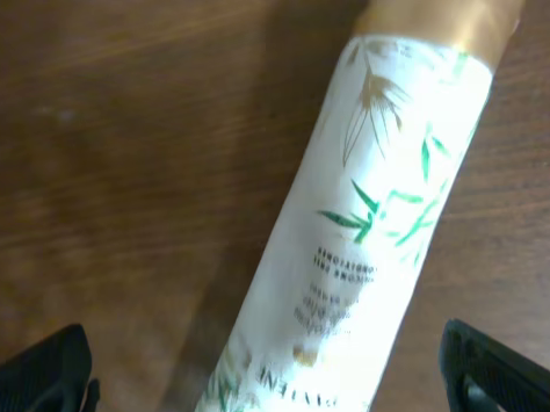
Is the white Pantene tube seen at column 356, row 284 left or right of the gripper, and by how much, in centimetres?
2.9 centimetres right, more or less.
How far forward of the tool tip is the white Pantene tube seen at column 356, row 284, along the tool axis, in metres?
Close to 0.026 metres.
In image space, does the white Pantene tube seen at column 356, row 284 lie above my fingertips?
Yes.
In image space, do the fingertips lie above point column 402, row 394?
Yes.
